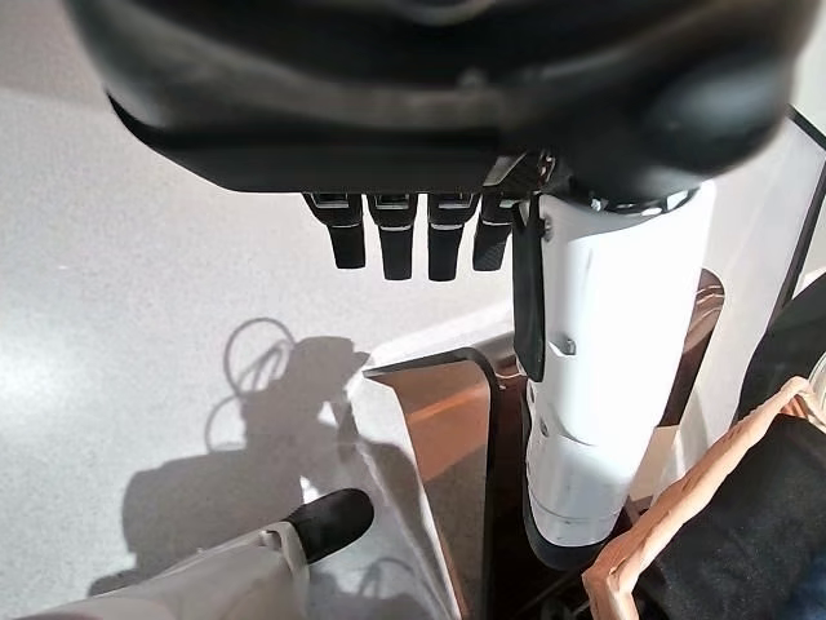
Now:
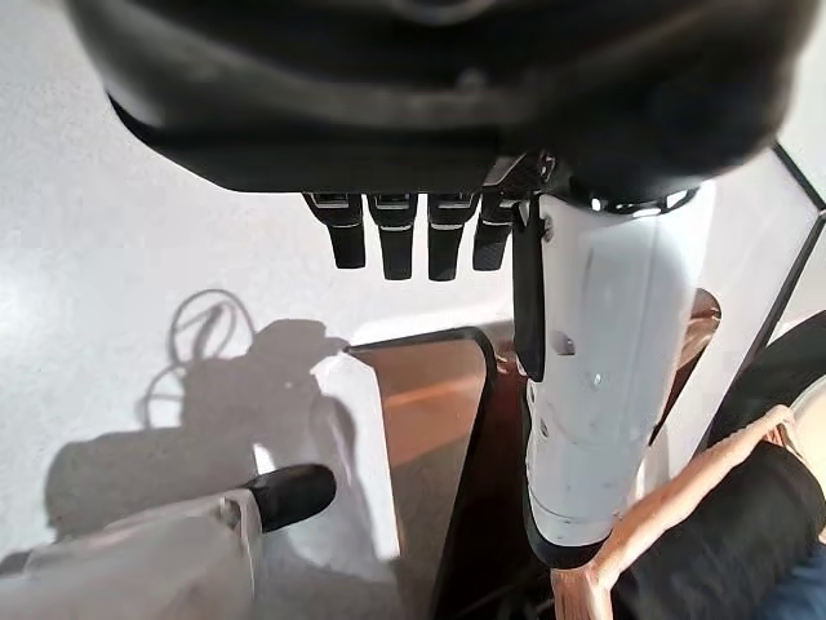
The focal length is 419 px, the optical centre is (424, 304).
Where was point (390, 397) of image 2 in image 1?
[413, 413]
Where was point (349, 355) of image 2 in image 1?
[370, 379]
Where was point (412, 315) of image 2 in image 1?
[424, 329]
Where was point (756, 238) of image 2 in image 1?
[766, 191]
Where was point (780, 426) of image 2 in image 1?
[798, 398]
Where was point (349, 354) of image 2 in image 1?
[370, 378]
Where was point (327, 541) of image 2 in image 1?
[373, 562]
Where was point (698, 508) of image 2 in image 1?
[716, 495]
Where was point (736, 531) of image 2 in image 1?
[762, 512]
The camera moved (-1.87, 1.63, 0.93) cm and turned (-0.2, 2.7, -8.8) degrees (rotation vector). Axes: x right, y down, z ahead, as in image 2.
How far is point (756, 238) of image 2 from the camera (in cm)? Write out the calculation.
In image 1: (766, 191)
Lens distortion: small
With the camera's turn undone = (766, 191) rotated by (0.2, -2.7, 8.8) degrees = (747, 244)
Shift in x = 747 - 756 = -9 px, too small to triangulate
Depth by eye ~ 120.2 cm
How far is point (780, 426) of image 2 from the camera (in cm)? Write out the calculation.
In image 1: (798, 398)
Lens distortion: small
With the camera's turn undone = (798, 398) rotated by (0.2, -2.7, 8.8) degrees = (746, 445)
Shift in x = 746 - 780 = -34 px
Pixels from centre = 746 - 424 = 322 px
Depth = (focal length * move right - pixels from centre * move ahead) / shift = (419 * (-1.87) - 322 * 0.93) / (-34) = (-783.53 - 299.46) / (-34) = -1082.99 / (-34) = 31.9 cm
